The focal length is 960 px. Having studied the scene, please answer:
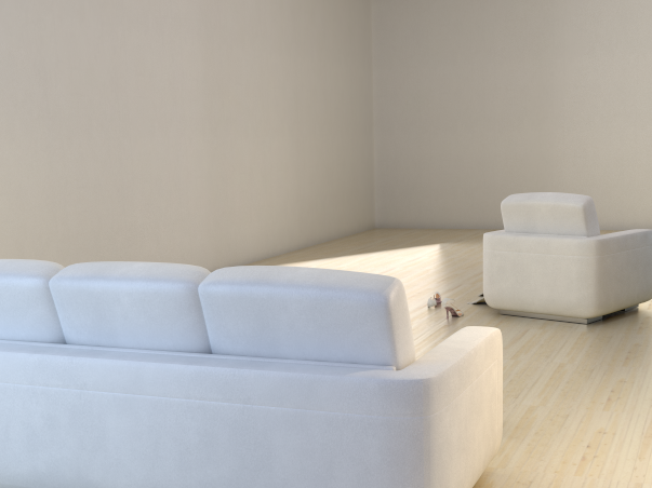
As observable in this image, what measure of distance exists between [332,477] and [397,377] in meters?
0.37

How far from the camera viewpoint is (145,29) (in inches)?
324

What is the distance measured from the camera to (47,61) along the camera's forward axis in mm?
7028

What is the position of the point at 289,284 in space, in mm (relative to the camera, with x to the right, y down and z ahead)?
(-111, 123, 2886)

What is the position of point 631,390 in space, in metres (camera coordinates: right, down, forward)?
(1.49, 0.72, 4.66)

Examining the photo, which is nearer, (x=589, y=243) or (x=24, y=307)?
(x=24, y=307)

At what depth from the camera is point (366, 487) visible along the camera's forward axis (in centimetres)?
276

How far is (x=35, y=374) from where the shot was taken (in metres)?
3.18

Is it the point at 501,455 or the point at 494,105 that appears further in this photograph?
the point at 494,105

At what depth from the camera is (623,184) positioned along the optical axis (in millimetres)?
12396

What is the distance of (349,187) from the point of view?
41.8 feet

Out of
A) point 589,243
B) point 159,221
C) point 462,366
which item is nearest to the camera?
point 462,366

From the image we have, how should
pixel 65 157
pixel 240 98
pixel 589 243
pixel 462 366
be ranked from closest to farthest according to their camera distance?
1. pixel 462 366
2. pixel 589 243
3. pixel 65 157
4. pixel 240 98

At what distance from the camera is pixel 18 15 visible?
266 inches

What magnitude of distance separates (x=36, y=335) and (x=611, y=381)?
2907mm

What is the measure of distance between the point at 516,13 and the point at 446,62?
110 centimetres

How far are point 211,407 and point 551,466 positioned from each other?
55.8 inches

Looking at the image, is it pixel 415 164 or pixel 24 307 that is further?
pixel 415 164

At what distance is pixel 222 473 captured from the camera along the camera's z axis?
295cm

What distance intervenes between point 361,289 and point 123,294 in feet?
2.68

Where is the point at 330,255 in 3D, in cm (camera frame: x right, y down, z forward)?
(5, 13, 1059)

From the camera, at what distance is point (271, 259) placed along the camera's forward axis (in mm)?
10341

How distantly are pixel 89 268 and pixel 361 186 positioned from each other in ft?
33.1
